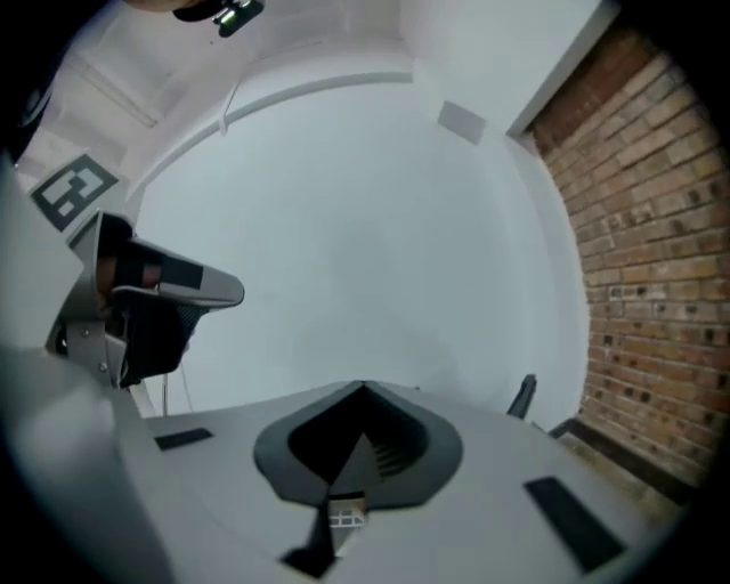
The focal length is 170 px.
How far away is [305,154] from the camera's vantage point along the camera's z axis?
0.627 metres

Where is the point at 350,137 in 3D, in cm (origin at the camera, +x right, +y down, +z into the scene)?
(-7.1, -71.8, 62.5)

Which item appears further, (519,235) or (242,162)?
(242,162)

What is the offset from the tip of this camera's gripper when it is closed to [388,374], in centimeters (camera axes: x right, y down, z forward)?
(8.6, 23.7, 47.7)

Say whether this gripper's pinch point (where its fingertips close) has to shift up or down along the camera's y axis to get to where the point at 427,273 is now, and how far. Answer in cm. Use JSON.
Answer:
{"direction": "up", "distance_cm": 12.8}

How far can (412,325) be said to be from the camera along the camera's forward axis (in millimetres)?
588

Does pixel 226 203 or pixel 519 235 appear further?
pixel 226 203

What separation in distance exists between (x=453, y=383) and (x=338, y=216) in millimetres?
775

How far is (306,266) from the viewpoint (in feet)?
1.992

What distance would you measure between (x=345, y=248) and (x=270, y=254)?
29.6cm

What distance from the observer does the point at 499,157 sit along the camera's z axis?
516mm

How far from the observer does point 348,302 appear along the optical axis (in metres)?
0.598

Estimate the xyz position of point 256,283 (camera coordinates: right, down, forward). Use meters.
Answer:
(-0.435, -0.042, 0.612)

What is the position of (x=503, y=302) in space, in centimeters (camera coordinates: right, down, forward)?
(54.8, 3.5, 58.1)

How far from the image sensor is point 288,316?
60.3 centimetres

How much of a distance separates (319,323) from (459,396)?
0.609 metres

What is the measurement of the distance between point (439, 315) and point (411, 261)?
0.715 feet

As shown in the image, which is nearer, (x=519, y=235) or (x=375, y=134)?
(x=519, y=235)

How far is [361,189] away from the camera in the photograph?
61.2 centimetres

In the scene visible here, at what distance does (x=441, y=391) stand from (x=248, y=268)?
90.5 centimetres

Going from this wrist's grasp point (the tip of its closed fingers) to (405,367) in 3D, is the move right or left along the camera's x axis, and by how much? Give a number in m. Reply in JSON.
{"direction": "right", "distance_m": 0.148}

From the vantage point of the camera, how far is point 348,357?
1.937ft

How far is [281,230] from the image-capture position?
2.020 feet

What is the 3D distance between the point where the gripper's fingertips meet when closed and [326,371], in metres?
0.553

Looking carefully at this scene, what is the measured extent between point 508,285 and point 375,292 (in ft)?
1.782
